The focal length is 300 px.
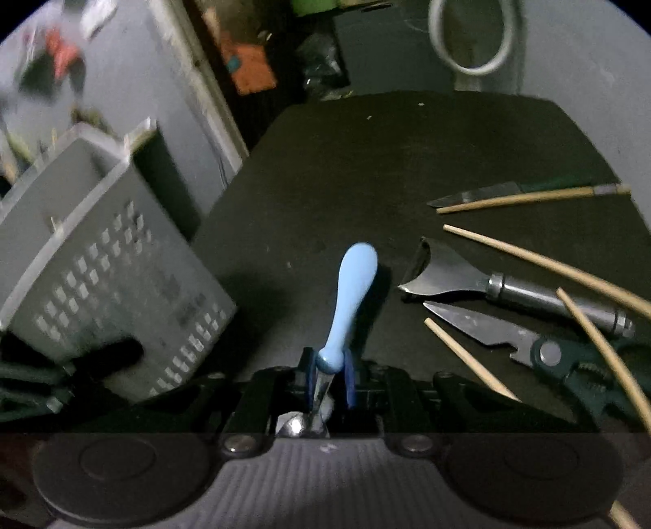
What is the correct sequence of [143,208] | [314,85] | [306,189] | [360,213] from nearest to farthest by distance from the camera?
[143,208]
[360,213]
[306,189]
[314,85]

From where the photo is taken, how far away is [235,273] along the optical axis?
0.874ft

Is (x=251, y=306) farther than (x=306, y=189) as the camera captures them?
No

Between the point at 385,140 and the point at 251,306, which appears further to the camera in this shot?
the point at 385,140

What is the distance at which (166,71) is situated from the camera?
2.130 feet

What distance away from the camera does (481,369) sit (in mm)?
162

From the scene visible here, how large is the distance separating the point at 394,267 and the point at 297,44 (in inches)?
69.74

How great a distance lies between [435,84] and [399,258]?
1006mm

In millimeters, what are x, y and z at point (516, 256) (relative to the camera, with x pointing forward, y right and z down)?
(202, 145, -20)

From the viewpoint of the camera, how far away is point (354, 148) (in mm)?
346

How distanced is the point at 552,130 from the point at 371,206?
302 mm

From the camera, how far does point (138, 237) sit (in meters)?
0.14

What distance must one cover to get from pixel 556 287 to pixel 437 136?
0.769 feet

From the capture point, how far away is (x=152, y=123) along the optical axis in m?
0.80

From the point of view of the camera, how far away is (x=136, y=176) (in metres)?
0.13

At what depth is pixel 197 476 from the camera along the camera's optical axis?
45 mm

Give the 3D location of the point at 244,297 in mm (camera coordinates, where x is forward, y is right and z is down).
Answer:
(247, -72, 13)

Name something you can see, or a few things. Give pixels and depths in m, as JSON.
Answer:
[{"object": "metal peeler", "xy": [509, 284], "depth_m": 0.174}, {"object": "green-handled knife", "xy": [480, 194], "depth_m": 0.249}, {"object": "dark table", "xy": [365, 162], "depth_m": 0.321}, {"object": "light blue handle", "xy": [350, 296], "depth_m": 0.155}]
